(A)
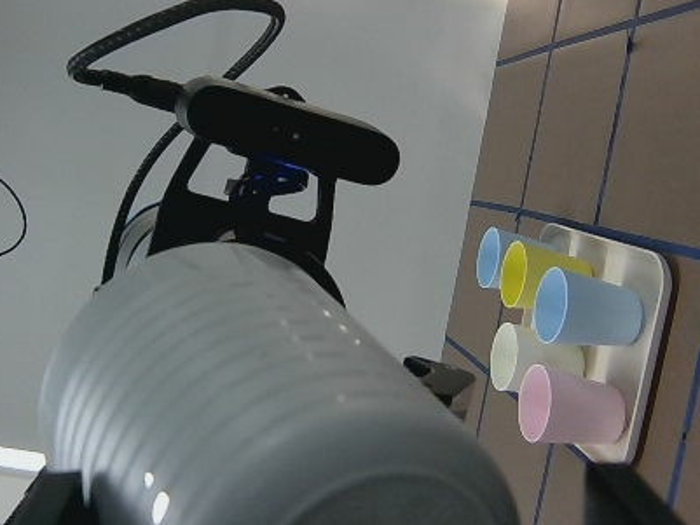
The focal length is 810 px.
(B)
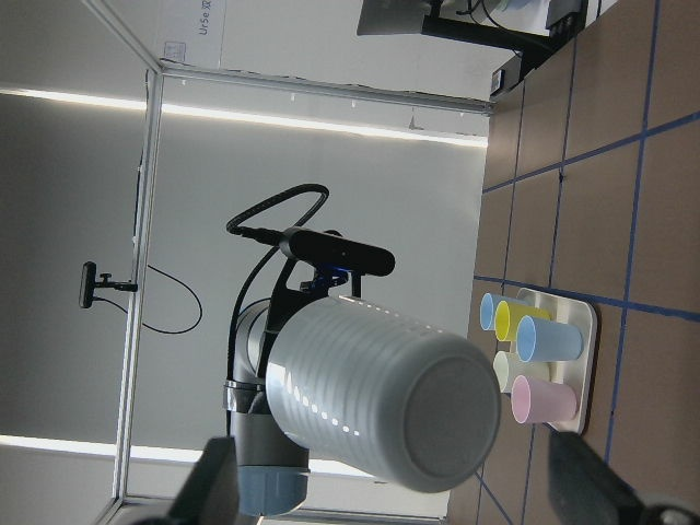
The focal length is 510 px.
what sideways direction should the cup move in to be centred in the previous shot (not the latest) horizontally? left
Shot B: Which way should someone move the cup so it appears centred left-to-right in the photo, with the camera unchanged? left
